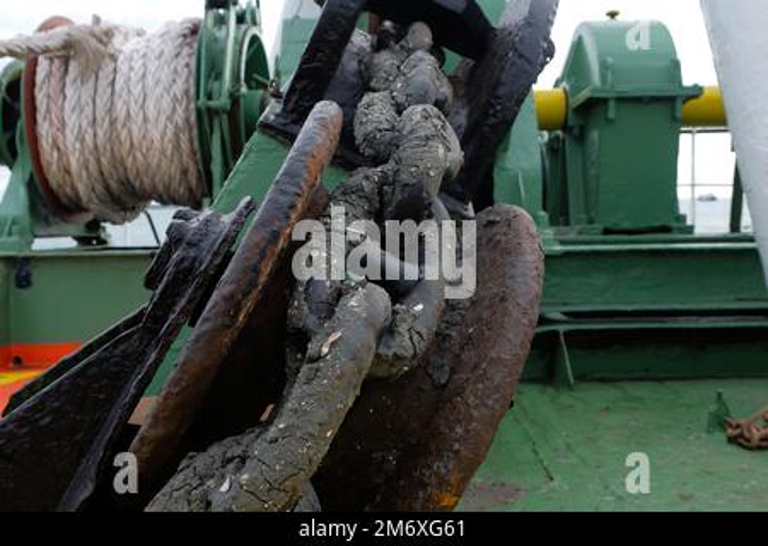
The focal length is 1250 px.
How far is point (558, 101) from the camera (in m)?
4.48
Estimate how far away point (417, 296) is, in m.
1.70
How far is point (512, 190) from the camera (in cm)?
300.0
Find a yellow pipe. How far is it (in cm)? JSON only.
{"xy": [690, 110], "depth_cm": 500.9}
